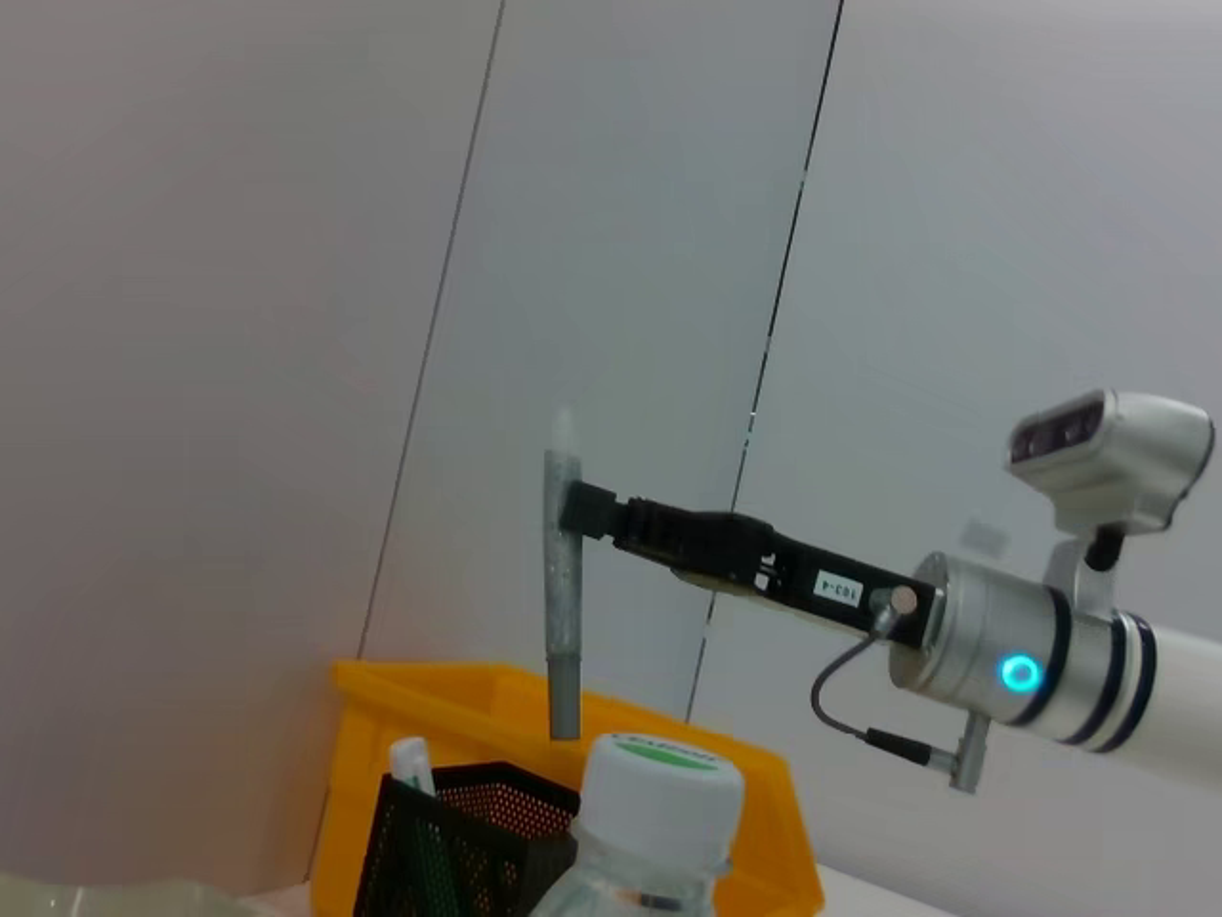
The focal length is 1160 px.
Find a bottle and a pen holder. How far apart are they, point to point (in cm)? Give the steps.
Bottle: at (655, 826), depth ≈ 22.4 cm
Pen holder: at (478, 849), depth ≈ 40.2 cm
Difference in the image plane ≈ 8.2 cm
Depth difference = 40.2 − 22.4 = 17.8 cm
Straight-line distance = √(difference in the image plane² + depth difference²) = √(8.2² + 17.8²) = 19.6 cm
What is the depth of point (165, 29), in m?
0.45
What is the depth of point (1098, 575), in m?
0.43
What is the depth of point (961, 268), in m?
0.89
